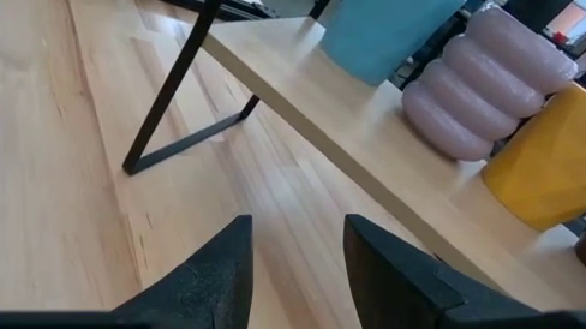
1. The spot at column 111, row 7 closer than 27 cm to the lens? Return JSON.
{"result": false}
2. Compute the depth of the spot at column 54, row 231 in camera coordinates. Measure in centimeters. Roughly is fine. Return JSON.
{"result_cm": 25}
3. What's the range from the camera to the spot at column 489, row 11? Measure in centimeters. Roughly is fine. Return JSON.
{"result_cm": 30}
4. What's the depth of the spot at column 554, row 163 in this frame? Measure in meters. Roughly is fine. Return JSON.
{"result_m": 0.31}
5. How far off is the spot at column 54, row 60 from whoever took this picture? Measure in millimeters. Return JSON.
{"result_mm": 365}
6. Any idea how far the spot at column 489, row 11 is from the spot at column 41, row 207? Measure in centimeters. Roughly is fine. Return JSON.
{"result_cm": 35}
